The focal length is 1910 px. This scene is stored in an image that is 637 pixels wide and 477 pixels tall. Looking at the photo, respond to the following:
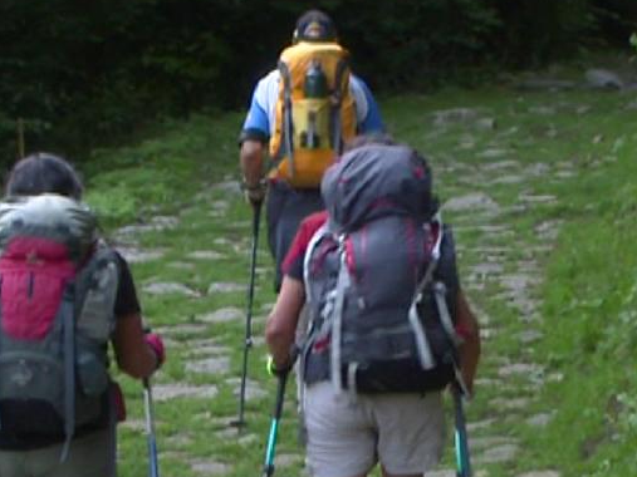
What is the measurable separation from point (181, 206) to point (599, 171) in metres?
3.55

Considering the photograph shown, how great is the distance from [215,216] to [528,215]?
2550mm

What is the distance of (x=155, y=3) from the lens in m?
23.9

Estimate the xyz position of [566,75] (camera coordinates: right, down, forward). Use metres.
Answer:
(3.29, -2.16, 25.36)

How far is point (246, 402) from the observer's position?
382 inches

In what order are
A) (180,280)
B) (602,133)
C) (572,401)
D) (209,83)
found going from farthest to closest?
(209,83)
(602,133)
(180,280)
(572,401)

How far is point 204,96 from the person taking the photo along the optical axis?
941 inches

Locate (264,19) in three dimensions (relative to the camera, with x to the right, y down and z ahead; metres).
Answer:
(-0.69, -2.80, 24.45)

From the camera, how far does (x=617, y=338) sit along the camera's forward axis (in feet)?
31.1

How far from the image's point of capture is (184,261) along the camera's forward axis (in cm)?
1346

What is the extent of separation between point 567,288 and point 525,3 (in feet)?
52.4

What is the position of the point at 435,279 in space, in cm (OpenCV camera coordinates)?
(33, 12, 541)

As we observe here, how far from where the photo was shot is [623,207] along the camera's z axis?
13324mm

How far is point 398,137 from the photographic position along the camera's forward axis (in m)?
19.6

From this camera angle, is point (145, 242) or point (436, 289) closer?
point (436, 289)

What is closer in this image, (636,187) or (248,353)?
(248,353)

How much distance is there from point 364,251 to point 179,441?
12.9 feet

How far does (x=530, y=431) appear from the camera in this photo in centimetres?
889

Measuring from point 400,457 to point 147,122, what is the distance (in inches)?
682

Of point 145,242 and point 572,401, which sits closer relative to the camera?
point 572,401

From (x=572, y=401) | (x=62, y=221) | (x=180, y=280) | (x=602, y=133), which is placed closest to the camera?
(x=62, y=221)

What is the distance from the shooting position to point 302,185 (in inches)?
315

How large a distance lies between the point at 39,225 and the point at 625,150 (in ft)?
40.1
